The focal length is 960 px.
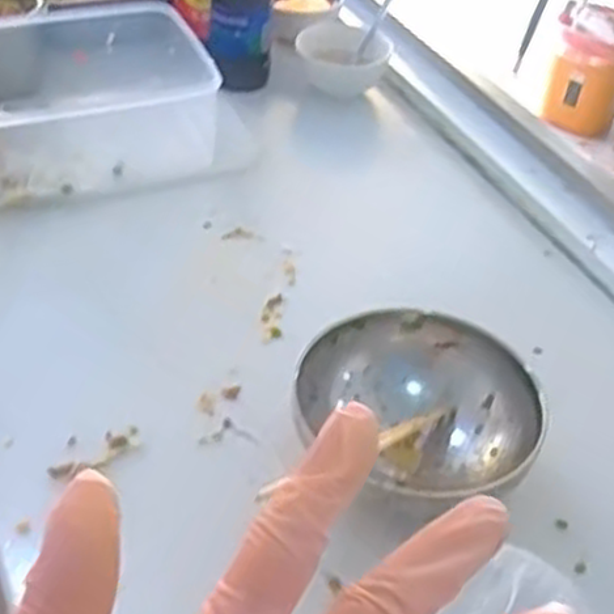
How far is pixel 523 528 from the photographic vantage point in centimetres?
65.6

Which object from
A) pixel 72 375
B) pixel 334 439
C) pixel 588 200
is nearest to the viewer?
pixel 334 439

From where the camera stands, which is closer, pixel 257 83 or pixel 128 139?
pixel 128 139

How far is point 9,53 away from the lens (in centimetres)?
102.4

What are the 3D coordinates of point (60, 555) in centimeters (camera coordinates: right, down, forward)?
(-5.5, 5.5, 21.7)

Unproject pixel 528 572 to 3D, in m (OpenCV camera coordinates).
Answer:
(0.112, 0.134, 0.494)

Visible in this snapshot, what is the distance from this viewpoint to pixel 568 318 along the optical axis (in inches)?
32.73

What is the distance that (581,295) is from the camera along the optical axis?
84.8 centimetres

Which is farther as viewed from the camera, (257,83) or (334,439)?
(257,83)

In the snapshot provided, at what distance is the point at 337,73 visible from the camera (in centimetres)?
108.5

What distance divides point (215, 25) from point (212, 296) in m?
0.339

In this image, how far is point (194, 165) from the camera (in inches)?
37.57

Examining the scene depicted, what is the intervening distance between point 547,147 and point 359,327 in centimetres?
35.9

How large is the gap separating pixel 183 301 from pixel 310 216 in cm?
15.4

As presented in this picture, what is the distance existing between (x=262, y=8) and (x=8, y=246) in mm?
380

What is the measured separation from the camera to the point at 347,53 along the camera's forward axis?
1.099m

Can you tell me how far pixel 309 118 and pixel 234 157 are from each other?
0.561 ft

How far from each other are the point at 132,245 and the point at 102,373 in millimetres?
148

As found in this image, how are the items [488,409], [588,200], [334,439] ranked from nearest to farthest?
[334,439]
[488,409]
[588,200]

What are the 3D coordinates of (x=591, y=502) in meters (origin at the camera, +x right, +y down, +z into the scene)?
(0.199, 0.136, 0.680)

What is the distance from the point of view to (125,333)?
1.023 m

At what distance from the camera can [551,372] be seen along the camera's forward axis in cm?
77.3

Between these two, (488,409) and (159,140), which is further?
(159,140)
